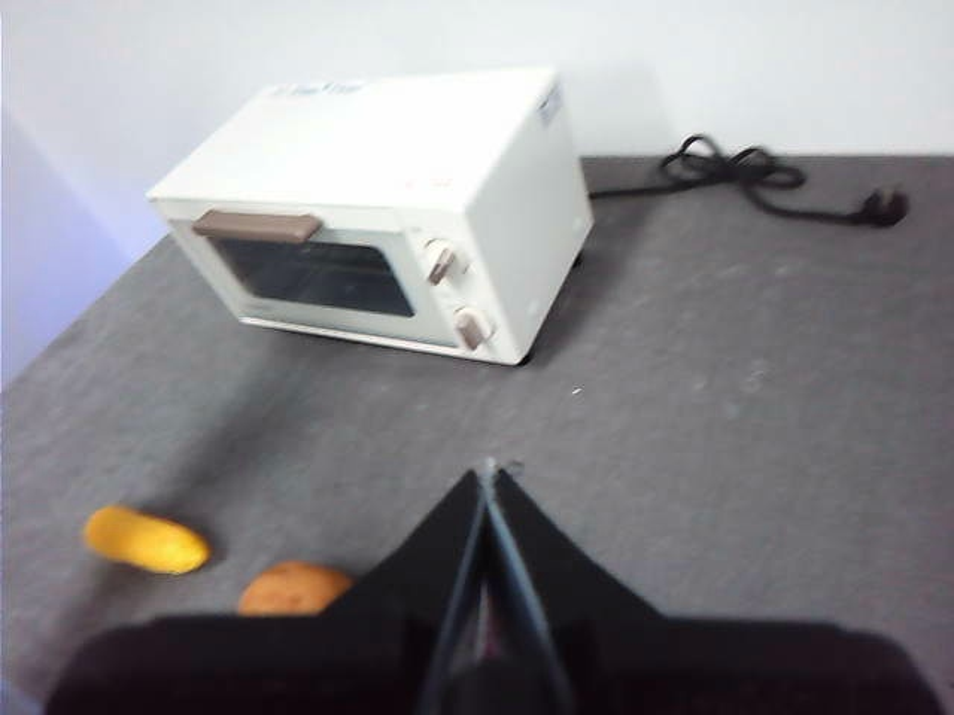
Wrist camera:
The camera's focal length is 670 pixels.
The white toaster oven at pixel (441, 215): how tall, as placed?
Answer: Approximately 0.205 m
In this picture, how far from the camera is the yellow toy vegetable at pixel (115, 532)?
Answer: Approximately 0.588 m
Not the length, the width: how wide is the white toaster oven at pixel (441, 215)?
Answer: Approximately 0.259 m
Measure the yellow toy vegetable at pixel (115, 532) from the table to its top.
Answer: Approximately 0.037 m
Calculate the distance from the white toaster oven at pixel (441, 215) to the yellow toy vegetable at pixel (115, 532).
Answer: Approximately 0.400 m
